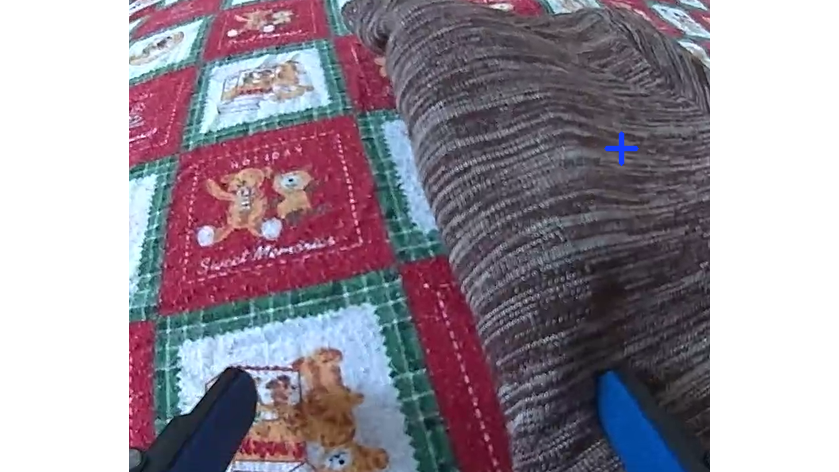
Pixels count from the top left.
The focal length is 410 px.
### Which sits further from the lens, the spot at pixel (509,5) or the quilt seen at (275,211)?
The spot at pixel (509,5) is farther.

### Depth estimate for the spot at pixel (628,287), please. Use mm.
I'd estimate 108 millimetres.

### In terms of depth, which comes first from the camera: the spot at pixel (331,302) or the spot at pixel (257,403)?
Looks like the spot at pixel (257,403).

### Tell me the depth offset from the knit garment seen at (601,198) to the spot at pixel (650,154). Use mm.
Roughly 26 millimetres.

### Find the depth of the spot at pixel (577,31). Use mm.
The spot at pixel (577,31) sits about 214 millimetres away.

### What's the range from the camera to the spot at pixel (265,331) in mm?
I'd say 130 millimetres.

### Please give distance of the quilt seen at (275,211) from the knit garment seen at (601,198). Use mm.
Estimated: 125 millimetres.

